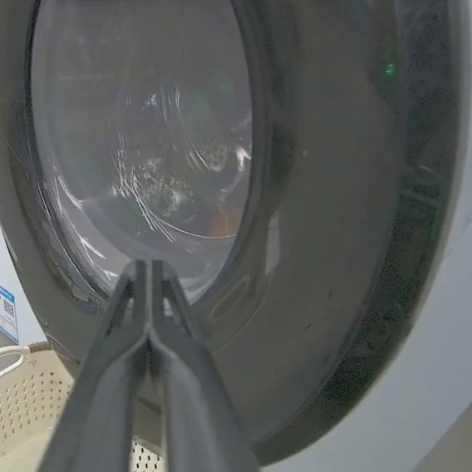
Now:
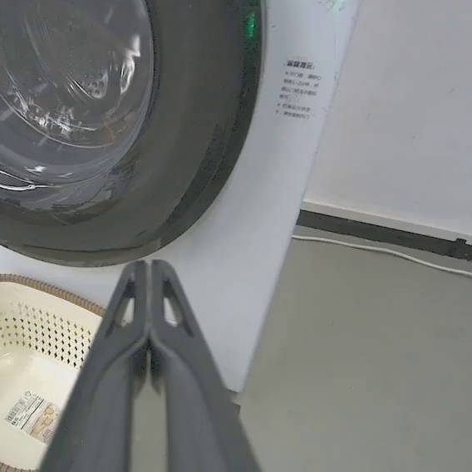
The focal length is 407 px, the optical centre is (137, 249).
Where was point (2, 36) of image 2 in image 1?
[134, 103]
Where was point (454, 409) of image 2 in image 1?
out of view
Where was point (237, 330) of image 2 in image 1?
out of view
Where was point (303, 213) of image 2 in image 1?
hidden
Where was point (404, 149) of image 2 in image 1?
out of view
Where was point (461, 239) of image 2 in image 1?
out of view
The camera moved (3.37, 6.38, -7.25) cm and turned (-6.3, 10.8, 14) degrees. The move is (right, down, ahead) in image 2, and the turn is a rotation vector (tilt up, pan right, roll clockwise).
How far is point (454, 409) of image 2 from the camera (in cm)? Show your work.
Same point in image 1: out of view, so can't triangulate
Depth by eye ≈ 62.3 cm
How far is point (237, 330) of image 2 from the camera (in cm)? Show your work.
Same point in image 1: out of view, so can't triangulate
Depth by eye ≈ 53.4 cm
